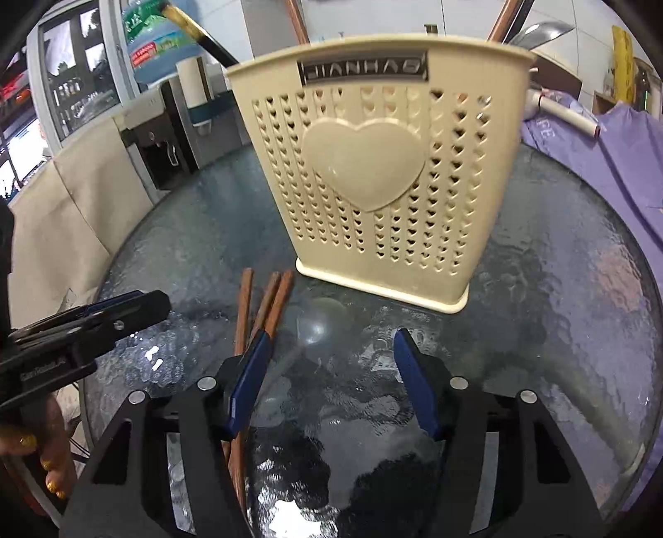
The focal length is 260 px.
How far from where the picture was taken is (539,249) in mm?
181

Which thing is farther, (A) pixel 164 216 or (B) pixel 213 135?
(B) pixel 213 135

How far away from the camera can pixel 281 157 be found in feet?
0.411

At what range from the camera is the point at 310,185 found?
13.6cm

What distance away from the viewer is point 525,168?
0.289 metres

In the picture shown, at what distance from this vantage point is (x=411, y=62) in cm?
6.5

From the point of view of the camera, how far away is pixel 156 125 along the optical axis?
603 mm

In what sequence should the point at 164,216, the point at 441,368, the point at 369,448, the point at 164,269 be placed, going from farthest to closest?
the point at 164,216 → the point at 164,269 → the point at 369,448 → the point at 441,368

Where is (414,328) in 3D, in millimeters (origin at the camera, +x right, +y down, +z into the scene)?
(54, 40, 156)

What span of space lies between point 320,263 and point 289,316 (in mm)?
45

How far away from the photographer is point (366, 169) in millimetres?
110

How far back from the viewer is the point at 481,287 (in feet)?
0.550

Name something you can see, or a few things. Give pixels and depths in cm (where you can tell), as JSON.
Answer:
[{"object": "round table", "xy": [560, 290]}, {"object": "cream holder", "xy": [373, 166], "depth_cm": 10.7}, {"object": "chopsticks", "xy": [265, 306], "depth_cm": 17.7}]

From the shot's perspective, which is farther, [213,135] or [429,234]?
[213,135]

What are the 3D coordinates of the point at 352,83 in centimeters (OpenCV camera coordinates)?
(0.8, -7.2, 8.1)

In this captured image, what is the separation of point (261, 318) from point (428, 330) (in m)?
0.113

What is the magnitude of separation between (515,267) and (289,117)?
7.85 inches

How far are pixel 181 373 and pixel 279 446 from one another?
93 millimetres
